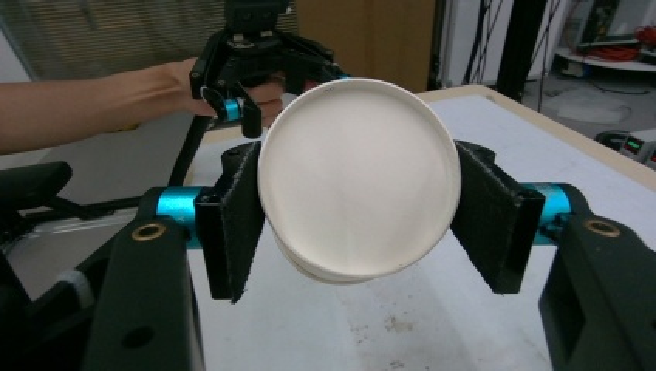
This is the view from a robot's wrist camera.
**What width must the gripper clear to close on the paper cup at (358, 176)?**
~5.7 cm

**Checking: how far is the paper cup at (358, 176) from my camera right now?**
~9.8 cm

